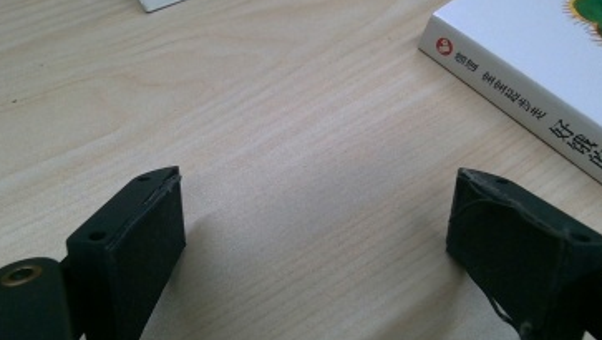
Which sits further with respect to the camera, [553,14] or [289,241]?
[553,14]

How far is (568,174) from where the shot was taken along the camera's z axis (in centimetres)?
11.5

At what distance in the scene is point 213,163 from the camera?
0.374 feet

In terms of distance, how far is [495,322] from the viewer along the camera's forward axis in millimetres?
93

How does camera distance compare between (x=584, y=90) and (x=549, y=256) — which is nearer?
(x=549, y=256)

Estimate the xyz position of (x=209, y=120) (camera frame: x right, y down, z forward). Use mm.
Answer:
(-31, -17, 122)

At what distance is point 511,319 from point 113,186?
11.0cm

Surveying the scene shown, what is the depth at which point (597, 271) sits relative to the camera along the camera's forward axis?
0.205 feet

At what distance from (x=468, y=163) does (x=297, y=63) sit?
69mm

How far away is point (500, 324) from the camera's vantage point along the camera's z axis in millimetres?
93

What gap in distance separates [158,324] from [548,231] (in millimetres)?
89

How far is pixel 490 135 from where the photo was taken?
12.2 centimetres

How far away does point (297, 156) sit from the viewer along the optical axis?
0.381ft

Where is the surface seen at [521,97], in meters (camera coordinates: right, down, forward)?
(0.072, -0.024, 0.120)

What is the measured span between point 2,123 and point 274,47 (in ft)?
0.33

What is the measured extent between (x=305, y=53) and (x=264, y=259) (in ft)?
0.27

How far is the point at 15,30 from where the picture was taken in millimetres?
142

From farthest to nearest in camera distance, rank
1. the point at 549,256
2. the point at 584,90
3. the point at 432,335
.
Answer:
the point at 584,90
the point at 432,335
the point at 549,256

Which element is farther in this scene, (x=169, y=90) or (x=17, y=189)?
(x=169, y=90)

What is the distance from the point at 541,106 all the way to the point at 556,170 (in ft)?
0.07

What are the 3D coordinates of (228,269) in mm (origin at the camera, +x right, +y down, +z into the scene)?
(-20, 27, 98)

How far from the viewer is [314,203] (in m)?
0.11

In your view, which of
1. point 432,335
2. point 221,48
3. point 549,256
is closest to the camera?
point 549,256
